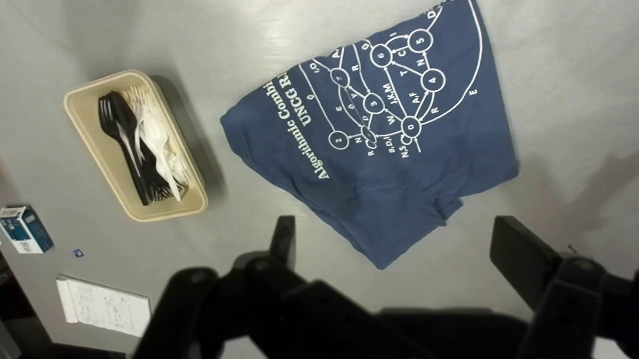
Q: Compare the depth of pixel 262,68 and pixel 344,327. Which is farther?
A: pixel 262,68
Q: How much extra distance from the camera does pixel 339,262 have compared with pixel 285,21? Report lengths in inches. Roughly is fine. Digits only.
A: 7
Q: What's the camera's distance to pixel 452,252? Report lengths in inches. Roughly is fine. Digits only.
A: 22
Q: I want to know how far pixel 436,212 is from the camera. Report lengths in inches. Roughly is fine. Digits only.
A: 20
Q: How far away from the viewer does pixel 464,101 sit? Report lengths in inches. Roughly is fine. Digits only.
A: 17
